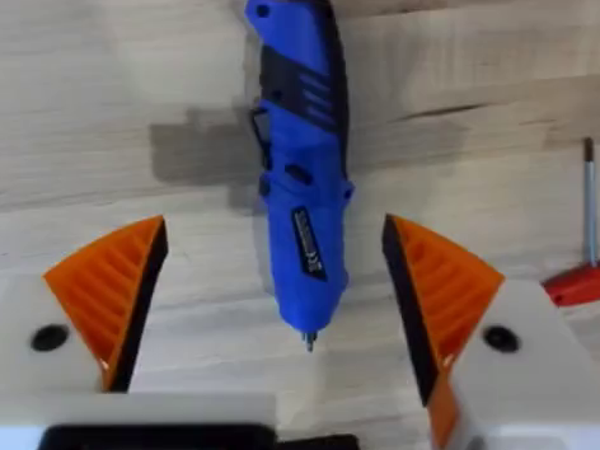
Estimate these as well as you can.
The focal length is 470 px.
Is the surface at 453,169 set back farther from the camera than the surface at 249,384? no
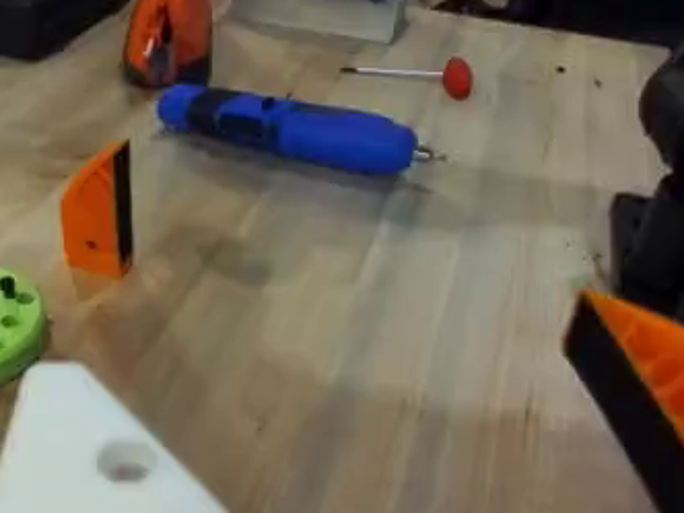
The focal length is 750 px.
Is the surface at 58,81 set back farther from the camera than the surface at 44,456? yes
